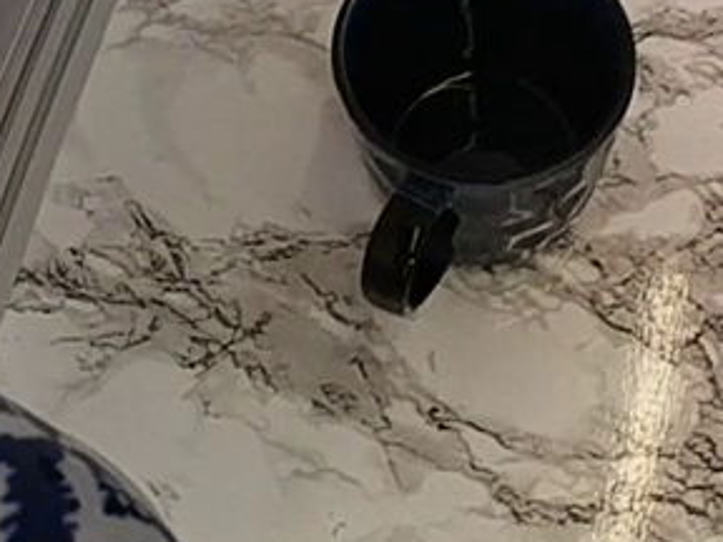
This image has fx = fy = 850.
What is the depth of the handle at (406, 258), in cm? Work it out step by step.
Physical span ≈ 3.2 cm
Endpoints: (389, 309), (426, 205)
Span in pixels = √((426 − 389)² + (309 − 205)²) = 110 px
Depth = focal length × physical span / span in pixels = 850 × 3.2 / 110 = 24.7 cm
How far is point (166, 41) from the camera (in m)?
0.362
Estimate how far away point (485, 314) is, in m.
0.295
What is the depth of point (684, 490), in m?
0.260
